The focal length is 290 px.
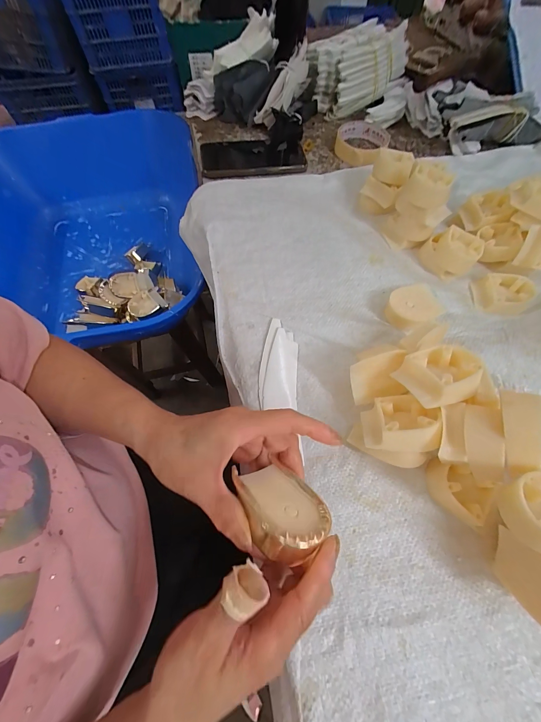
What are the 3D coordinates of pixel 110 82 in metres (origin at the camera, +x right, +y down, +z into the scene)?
(-0.730, -1.273, 1.306)

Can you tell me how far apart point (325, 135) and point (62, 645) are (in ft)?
2.317

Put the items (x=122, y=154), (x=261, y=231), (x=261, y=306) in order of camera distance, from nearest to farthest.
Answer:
(x=261, y=306), (x=261, y=231), (x=122, y=154)

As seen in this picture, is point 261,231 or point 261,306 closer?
point 261,306

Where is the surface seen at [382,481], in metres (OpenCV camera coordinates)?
(0.104, 0.112, 0.266)

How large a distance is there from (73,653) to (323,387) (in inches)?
10.60

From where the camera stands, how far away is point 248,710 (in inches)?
27.23

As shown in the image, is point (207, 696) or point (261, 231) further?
point (261, 231)

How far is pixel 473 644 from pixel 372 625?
0.076 meters

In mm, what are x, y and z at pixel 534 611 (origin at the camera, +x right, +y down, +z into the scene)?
(185, 175, 200)

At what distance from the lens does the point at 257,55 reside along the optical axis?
480mm

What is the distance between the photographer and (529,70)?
0.561m

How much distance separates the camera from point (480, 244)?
0.355m

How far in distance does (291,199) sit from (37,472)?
1.423ft

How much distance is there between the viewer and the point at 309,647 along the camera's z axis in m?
0.215

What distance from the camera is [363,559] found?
0.784 ft

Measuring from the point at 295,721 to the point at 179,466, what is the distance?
0.205m

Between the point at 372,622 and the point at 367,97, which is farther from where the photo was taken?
the point at 367,97

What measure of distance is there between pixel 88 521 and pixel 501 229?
555mm

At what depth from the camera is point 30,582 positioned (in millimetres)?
166

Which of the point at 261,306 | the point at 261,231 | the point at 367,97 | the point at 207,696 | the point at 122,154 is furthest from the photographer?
the point at 122,154

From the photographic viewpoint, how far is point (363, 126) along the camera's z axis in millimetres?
507

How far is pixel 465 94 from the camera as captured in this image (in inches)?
17.61
